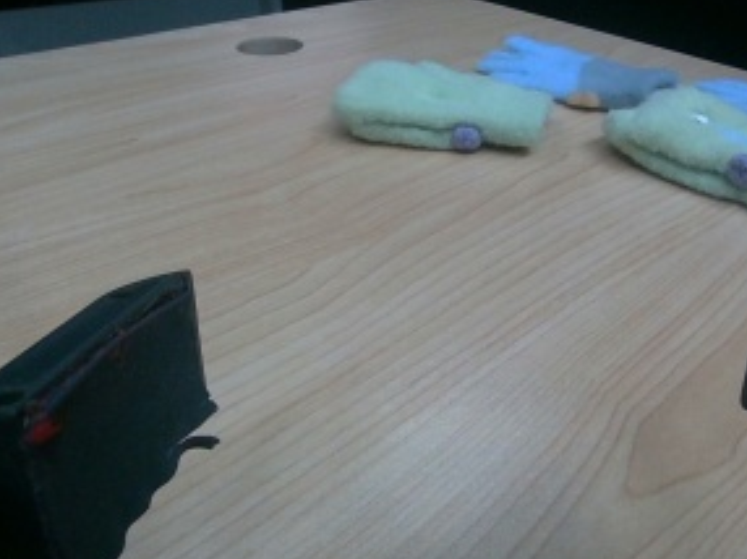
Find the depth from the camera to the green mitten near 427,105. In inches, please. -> 11.3 inches
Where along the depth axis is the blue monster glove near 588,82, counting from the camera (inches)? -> 13.8 inches
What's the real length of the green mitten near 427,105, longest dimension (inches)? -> 4.2 inches
